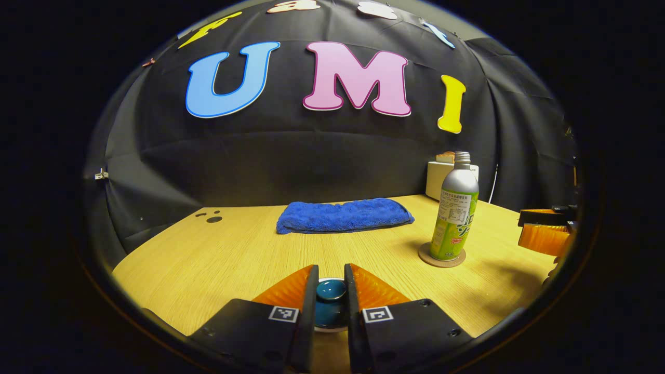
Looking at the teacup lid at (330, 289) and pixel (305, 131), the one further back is pixel (305, 131).
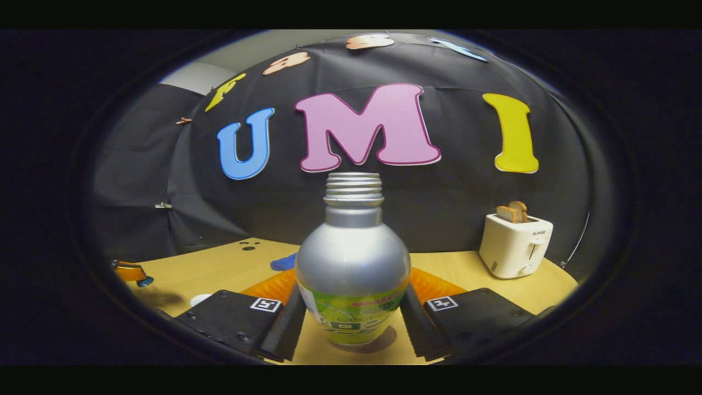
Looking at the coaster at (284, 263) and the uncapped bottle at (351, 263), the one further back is the coaster.
